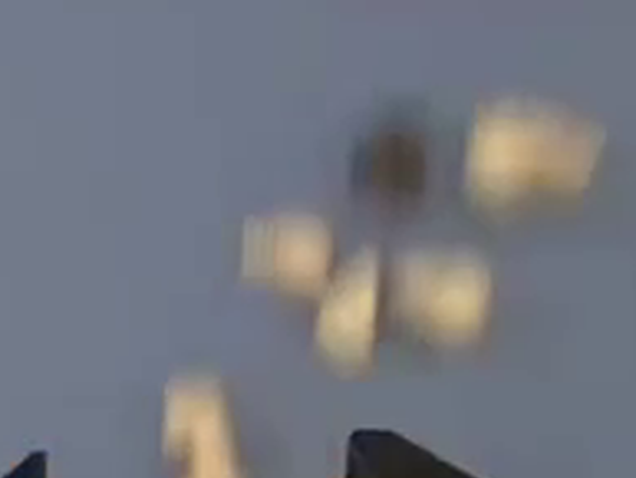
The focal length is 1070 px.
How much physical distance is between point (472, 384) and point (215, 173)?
0.302ft

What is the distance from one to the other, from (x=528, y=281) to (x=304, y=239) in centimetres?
5.9

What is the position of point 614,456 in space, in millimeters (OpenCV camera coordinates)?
(70, 53, 278)

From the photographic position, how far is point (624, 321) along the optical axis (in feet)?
0.965

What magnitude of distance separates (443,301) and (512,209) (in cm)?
3.9

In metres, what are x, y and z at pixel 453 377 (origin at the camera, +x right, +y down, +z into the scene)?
(0.033, 0.036, 0.286)

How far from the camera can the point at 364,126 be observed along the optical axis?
0.320 metres

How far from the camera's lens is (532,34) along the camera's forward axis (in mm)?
334

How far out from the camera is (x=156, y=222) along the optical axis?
305 millimetres

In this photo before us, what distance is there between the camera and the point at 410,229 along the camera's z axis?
1.000ft

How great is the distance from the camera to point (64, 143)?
317 millimetres

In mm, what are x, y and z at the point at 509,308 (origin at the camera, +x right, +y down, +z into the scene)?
(48, 18, 295)

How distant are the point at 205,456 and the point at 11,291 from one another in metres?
0.075

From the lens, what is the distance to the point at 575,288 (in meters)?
0.298

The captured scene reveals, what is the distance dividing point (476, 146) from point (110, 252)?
10.4 cm

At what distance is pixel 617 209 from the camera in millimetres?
309

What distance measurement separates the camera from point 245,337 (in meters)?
0.289

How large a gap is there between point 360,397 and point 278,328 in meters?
0.028
